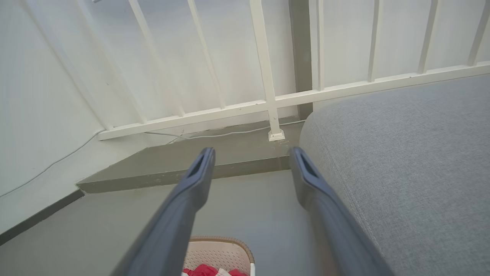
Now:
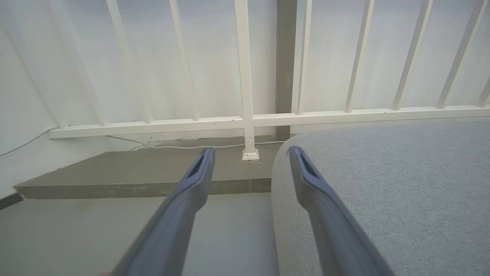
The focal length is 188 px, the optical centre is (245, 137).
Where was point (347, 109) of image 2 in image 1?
[369, 79]
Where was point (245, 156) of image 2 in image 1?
[271, 137]
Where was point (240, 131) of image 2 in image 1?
[264, 114]
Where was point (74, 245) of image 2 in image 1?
[134, 226]
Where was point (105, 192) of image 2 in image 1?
[152, 181]
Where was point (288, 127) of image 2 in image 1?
[310, 104]
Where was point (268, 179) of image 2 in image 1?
hidden
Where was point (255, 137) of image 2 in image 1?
[279, 119]
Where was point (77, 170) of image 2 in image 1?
[125, 165]
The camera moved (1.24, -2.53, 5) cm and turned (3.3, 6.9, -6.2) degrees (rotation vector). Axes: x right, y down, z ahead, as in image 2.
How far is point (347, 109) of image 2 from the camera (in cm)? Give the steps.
Match in image 1: (369, 79)
Lens distortion: small
Without the rotation = (369, 79) rotated by (-3.3, -6.9, 6.2) degrees = (342, 106)
Disparity in x = 342 - 347 = -5 px, too small to triangulate
Depth by eye ≈ 70.8 cm
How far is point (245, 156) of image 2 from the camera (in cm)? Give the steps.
Match in image 1: (271, 137)
Lens distortion: small
Without the rotation = (271, 137) rotated by (-3.3, -6.9, 6.2) degrees = (248, 149)
Disparity in y = 149 - 156 = -7 px, too small to triangulate
Depth by eye ≈ 80.1 cm
